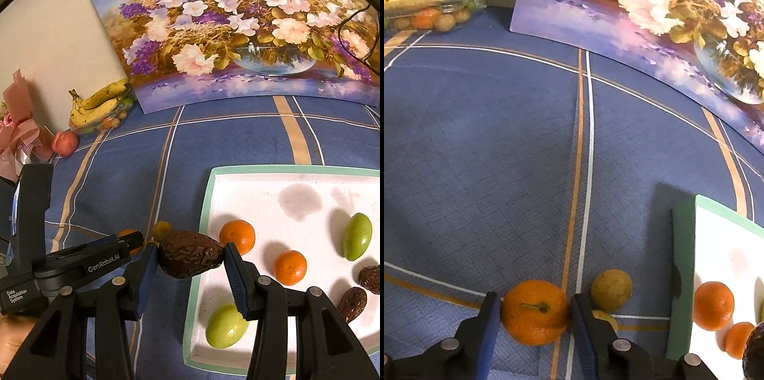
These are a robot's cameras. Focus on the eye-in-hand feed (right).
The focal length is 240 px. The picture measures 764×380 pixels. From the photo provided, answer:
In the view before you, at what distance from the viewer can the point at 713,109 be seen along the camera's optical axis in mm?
327

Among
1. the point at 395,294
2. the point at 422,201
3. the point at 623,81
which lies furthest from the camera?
the point at 623,81

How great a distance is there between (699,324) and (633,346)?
0.114m

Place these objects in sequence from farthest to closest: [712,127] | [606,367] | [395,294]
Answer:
[712,127]
[395,294]
[606,367]

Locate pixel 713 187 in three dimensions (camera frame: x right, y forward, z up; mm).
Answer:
(152, 229, 9)

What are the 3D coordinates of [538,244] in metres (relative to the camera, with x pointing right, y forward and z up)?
(-0.021, 0.142, -0.033)

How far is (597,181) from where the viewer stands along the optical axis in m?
0.177

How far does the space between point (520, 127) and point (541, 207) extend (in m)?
0.067

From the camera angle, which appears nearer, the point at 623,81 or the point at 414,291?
the point at 414,291

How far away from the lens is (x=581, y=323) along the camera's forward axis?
88mm

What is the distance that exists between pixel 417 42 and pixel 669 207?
0.309m

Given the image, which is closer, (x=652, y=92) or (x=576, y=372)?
(x=576, y=372)

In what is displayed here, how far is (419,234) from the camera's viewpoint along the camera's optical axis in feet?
0.383

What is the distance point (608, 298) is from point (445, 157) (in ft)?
0.444

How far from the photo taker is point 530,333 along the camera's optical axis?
0.098 metres

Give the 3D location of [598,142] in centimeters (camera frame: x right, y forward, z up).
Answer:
(2.0, 19.4, 3.8)

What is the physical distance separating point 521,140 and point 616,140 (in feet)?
0.266

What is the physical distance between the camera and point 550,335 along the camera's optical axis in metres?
0.102

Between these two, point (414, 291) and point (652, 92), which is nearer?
point (414, 291)

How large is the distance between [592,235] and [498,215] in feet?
0.206

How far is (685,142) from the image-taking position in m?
0.246

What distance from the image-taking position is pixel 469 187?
14.1cm

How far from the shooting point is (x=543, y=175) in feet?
0.536
